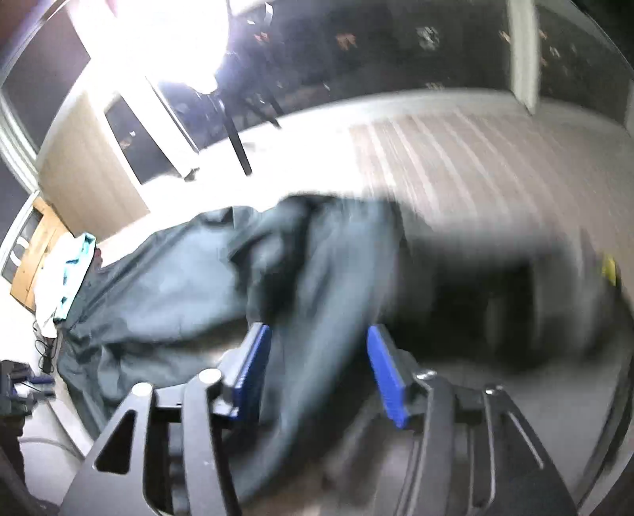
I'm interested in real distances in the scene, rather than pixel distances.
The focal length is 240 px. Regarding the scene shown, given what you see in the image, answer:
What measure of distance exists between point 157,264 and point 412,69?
25.50 inches

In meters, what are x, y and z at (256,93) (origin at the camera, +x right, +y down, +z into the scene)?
(-0.141, -0.389, 0.446)

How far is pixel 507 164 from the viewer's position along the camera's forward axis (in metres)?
0.259

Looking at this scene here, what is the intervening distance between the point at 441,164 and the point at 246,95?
1.461 ft

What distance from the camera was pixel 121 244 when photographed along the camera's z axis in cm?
48.2

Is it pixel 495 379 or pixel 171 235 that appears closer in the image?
pixel 495 379

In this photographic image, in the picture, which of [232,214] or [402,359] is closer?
[402,359]

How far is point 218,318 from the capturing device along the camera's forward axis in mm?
258

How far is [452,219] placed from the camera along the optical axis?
9.44 inches

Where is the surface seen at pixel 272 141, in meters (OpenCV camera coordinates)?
(-0.099, -0.261, 0.471)

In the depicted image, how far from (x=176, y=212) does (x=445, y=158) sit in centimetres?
49.3

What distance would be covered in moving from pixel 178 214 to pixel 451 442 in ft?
1.680

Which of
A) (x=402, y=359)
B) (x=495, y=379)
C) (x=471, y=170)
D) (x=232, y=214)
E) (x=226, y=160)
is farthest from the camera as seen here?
(x=226, y=160)

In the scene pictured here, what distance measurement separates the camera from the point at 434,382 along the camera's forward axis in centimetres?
6.8

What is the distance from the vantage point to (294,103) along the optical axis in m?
0.474

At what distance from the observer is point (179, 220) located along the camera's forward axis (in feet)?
1.341

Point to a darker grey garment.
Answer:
[495, 302]

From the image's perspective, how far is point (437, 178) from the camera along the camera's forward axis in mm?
279
